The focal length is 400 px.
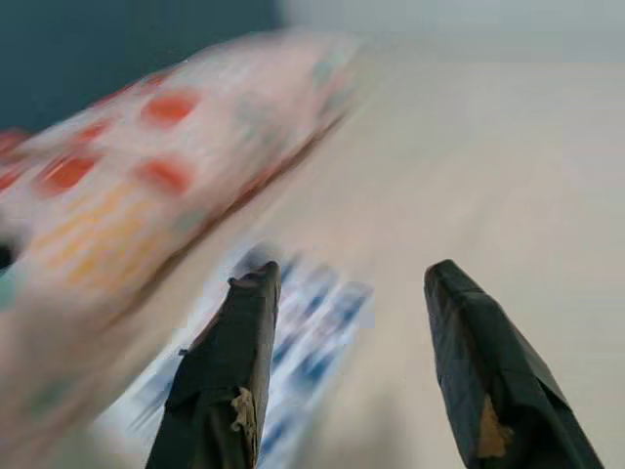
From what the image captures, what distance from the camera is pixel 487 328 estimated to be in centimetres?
7.3

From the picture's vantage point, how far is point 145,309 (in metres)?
0.433

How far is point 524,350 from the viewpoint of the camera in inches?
2.72

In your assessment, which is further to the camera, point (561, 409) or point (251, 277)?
point (251, 277)

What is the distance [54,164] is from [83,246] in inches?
5.17

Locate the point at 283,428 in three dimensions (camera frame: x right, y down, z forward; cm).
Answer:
(-2.1, 14.2, 28.6)

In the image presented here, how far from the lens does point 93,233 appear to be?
15.29 inches

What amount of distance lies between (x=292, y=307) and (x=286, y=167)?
274 millimetres

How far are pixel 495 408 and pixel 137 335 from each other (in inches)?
16.12

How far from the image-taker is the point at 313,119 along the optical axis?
0.572 m

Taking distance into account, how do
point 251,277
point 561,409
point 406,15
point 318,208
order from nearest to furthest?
point 561,409 < point 251,277 < point 318,208 < point 406,15

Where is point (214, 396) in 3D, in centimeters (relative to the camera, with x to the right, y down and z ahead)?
(-1.5, 2.6, 6.1)

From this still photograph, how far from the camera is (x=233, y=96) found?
504 mm

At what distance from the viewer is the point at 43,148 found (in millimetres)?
468

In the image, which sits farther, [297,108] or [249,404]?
[297,108]

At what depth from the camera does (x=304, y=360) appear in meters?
0.321

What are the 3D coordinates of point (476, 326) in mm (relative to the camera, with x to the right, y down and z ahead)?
(31, 18, 74)

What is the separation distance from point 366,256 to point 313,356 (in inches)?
4.65

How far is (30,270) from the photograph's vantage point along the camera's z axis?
36.8 cm

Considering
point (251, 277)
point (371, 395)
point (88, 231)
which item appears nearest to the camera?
point (251, 277)

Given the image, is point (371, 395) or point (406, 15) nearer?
point (371, 395)

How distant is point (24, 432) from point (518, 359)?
415 millimetres

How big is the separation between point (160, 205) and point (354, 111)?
14.41 inches
